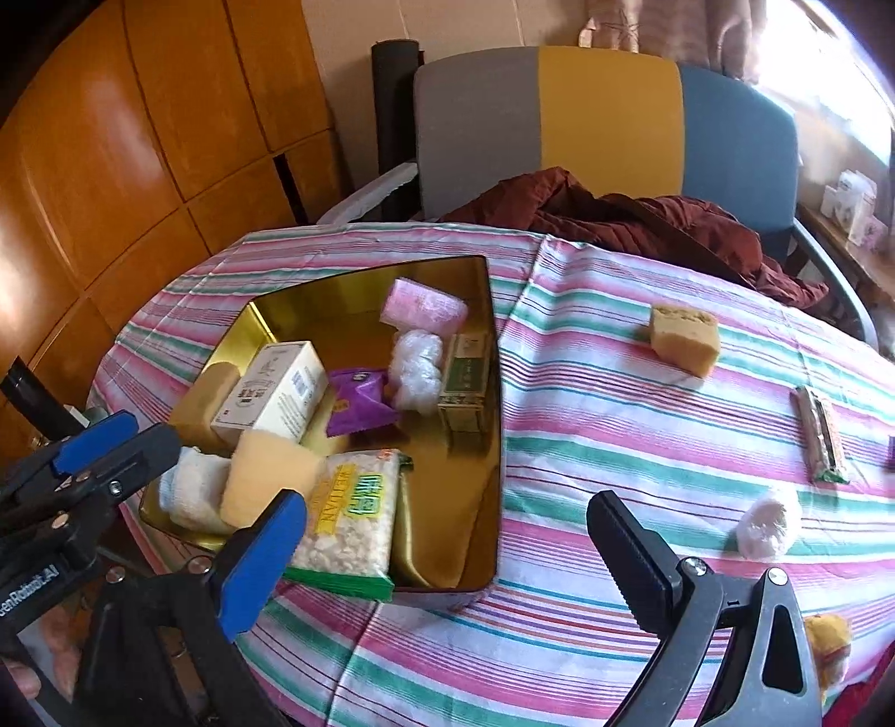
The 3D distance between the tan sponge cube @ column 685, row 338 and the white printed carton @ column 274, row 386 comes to 32.3 cm.
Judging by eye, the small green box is 23.3 cm from the camera.
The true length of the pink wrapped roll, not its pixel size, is 6.4 cm.
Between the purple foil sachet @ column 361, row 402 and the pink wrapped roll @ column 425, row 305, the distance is 9.0 cm.
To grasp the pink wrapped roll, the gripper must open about 3.6 cm.
